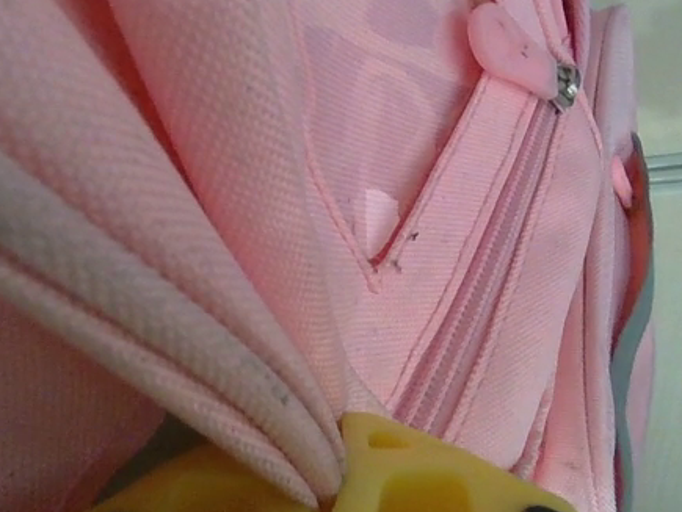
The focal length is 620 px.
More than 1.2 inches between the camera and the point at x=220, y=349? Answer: yes
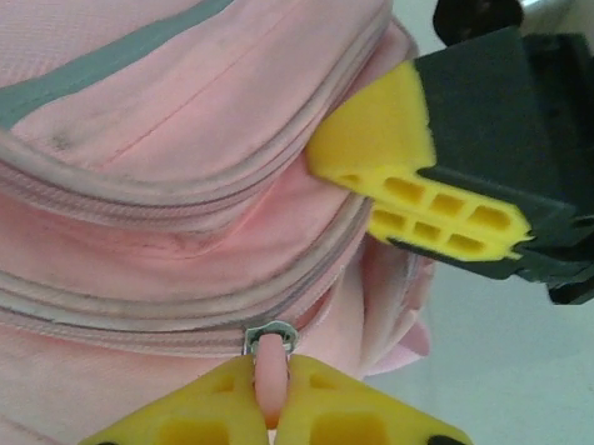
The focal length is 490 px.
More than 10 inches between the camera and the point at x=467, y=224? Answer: no
